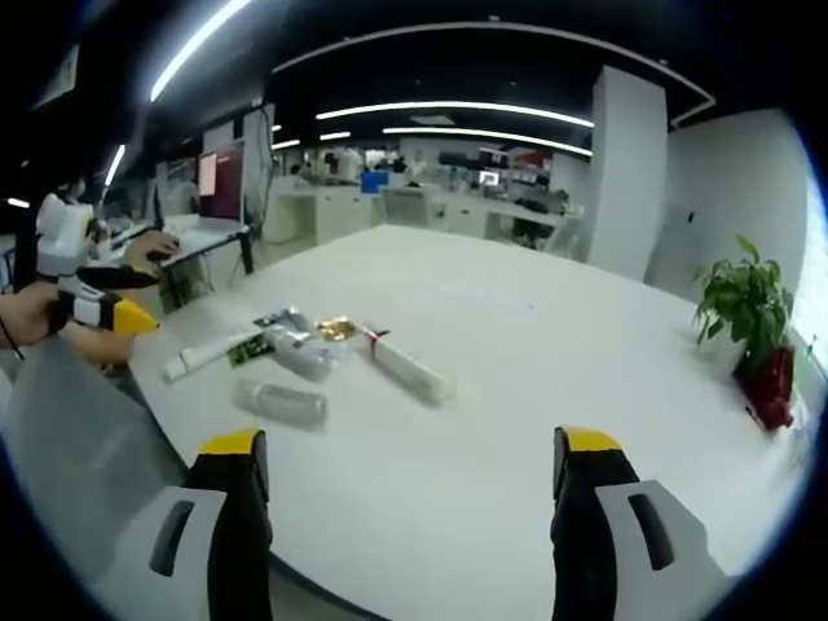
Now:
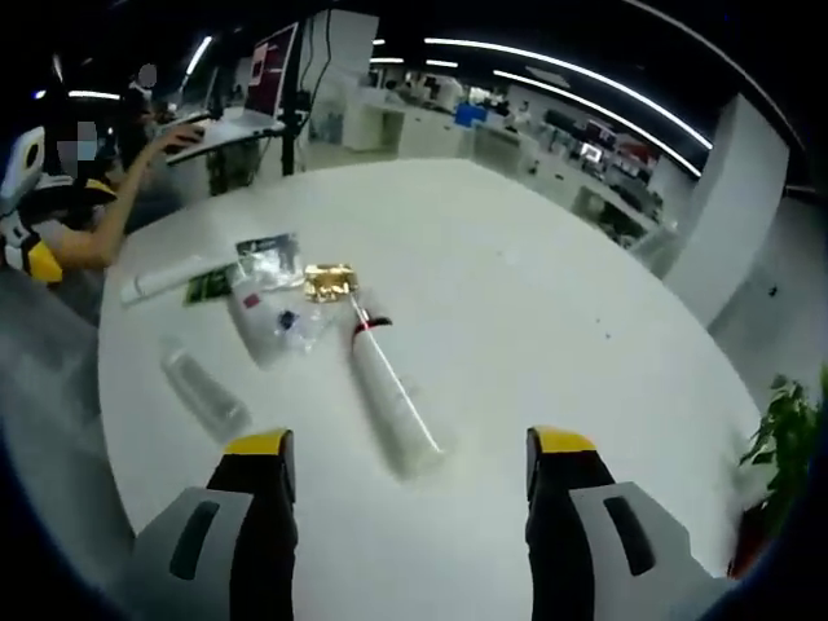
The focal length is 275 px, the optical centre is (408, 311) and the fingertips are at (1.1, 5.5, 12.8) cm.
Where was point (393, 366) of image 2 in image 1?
[403, 350]
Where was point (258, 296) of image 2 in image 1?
[300, 342]
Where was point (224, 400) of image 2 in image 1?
[313, 396]
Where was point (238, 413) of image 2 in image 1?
[323, 401]
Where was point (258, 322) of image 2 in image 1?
[307, 355]
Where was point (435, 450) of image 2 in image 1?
[449, 384]
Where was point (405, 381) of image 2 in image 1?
[411, 354]
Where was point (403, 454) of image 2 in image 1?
[429, 389]
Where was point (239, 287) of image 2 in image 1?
[283, 340]
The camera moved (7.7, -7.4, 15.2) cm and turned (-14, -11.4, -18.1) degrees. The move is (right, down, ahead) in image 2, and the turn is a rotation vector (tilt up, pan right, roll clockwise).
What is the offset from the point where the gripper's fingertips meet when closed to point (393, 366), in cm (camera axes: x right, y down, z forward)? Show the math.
Match in image 1: (403, 350)
Lens distortion: small
Corrected for the turn = (403, 350) rotated by (14, 11.4, 18.1) degrees = (456, 289)
Disparity in y = 289 − 366 = -77 px
Pixels from centre = 289 − 311 = -22 px
Depth = (focal length × move down − pixels from centre × move ahead) / disparity = (275 × (-7.4) − (-22) × 15.2) / (-77) = (-2035 − (-334.4)) / (-77) = -1700.6 / (-77) = 22.1 cm
Right of the camera = (x − centre x) × depth / focal length = (393 − 408) × 22.1 / 275 = -1.2 cm
Down from the camera = (y − centre y) × depth / focal length = (366 − 311) × 22.1 / 275 = 4.4 cm
From the fingertips = (right, down, depth) − fingertips = (-1.2, 4.4, 22.1) − (1.1, 5.5, 12.8) = (-2.3, -1.1, 9.3) cm
Between the fingers? no
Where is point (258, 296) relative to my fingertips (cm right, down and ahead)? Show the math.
Match in image 1: (300, 342)
Lens distortion: too large to triangulate
Depth ≈ 24.3 cm
Right of the camera ≈ -14.9 cm
Down from the camera ≈ -1.5 cm
From the fingertips = (right, down, depth) − fingertips = (-14.9, -1.5, 24.3) − (1.1, 5.5, 12.8) = (-16.0, -7.0, 11.5) cm
Between the fingers? no
